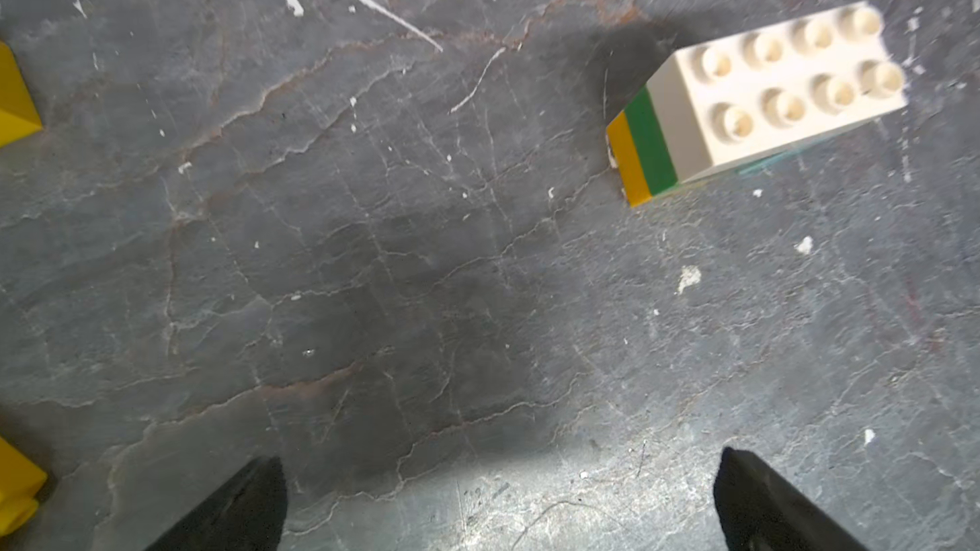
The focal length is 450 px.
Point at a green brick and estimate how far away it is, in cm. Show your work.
Pixel: (644, 126)
Endpoints: (635, 96), (665, 190)
Apparent size = sqrt((665 - 635)^2 + (190 - 96)^2) = 99 px
Physical size: about 3.1 cm
Depth = focal length * physical size / apparent size = 450 * 3.1 / 99 = 14.1 cm
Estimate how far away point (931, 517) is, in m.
0.173
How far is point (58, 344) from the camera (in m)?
0.149
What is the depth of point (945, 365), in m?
0.182
